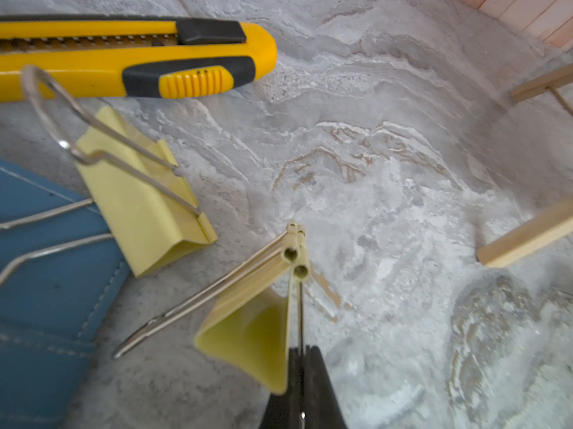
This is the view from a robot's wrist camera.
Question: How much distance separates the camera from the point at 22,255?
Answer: around 7.5 cm

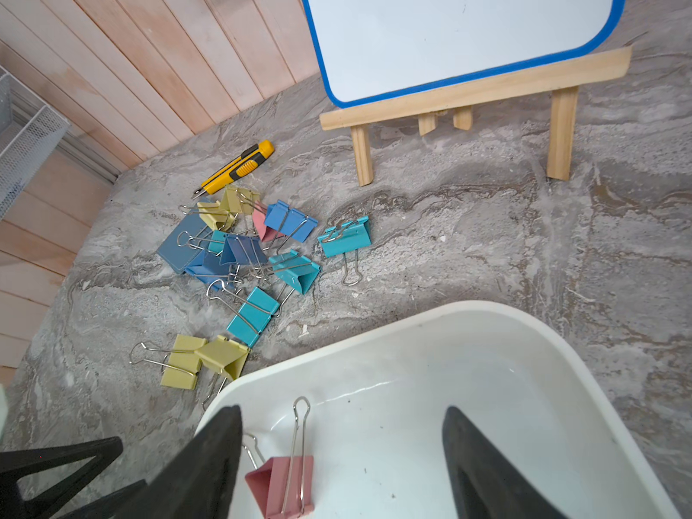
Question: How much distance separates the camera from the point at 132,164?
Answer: around 78.4 cm

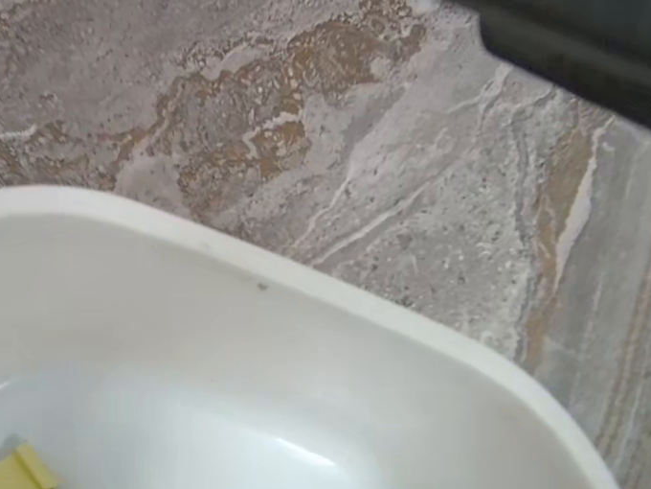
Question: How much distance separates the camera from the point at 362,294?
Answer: around 13.1 cm

